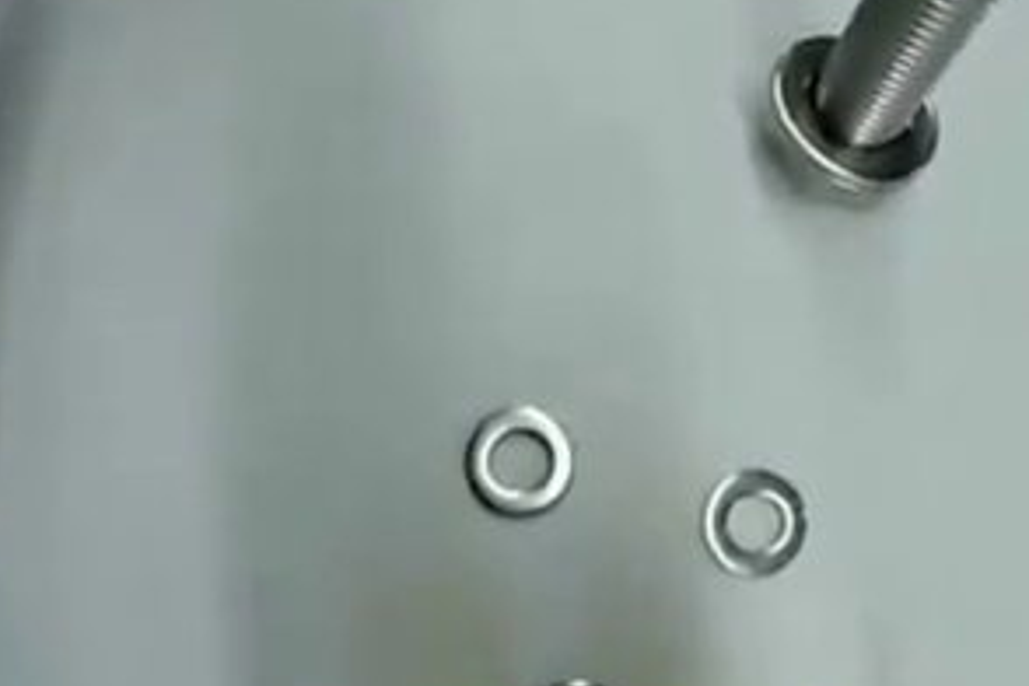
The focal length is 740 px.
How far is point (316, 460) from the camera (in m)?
0.13
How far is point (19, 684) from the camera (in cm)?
12.4
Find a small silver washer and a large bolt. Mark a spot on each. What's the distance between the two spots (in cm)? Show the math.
Small silver washer: at (523, 421), depth ≈ 13.3 cm
Large bolt: at (855, 124), depth ≈ 12.2 cm
Offset in the image plane ≈ 8.2 cm
Depth offset = 13.3 - 12.2 = 1.1 cm
Distance = sqrt(offset in the image plane^2 + depth offset^2) = sqrt(8.2^2 + 1.1^2) = 8.3 cm
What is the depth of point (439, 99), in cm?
14.8
